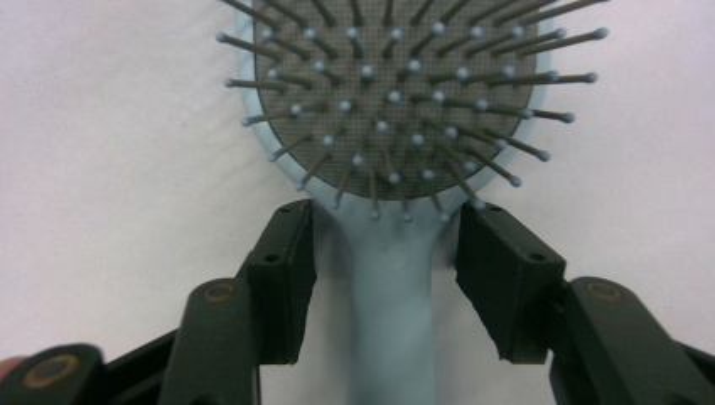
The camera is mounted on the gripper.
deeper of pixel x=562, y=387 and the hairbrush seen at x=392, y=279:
The hairbrush seen at x=392, y=279
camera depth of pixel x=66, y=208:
10.8 cm
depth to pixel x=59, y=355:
4.9 cm
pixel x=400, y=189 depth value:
7.5 cm
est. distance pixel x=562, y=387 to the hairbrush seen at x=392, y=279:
3.7 cm
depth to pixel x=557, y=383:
6.4 cm
